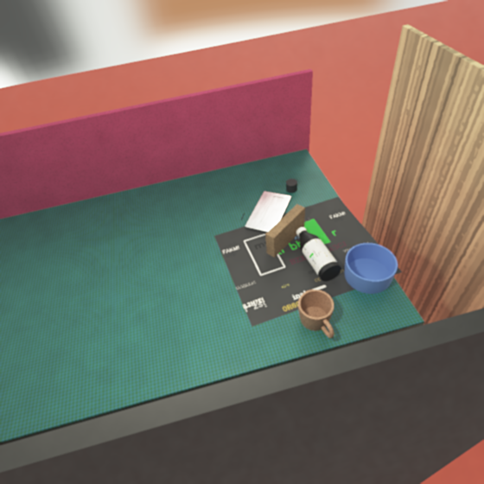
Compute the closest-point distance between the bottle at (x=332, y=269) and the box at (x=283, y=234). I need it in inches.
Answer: 0.3
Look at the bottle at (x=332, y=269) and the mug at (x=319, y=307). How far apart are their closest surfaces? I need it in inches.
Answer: 2.7
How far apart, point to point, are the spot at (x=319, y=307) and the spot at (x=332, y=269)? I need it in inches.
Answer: 4.3
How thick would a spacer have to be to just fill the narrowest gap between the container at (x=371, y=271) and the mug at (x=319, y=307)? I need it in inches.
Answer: 3.9
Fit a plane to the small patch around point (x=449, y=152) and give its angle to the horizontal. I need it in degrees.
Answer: 90
